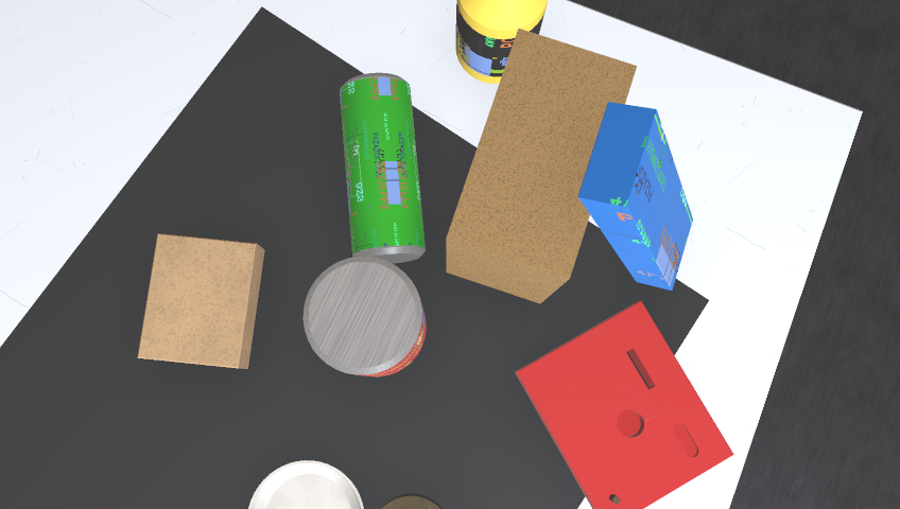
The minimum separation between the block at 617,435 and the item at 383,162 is 108 millimetres.
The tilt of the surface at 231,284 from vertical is 90°.
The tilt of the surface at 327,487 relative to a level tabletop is 0°.
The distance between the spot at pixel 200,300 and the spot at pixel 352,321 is 145 millimetres.
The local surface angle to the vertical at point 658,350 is 90°.
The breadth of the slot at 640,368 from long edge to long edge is 6 millimetres.
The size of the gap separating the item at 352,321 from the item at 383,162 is 9 millimetres.
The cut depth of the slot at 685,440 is 4 millimetres.
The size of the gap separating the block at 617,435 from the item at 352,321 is 71 millimetres.
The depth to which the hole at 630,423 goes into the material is 11 millimetres.
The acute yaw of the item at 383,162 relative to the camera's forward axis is 7°.
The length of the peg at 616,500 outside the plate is 12 millimetres.
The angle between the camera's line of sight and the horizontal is 81°.
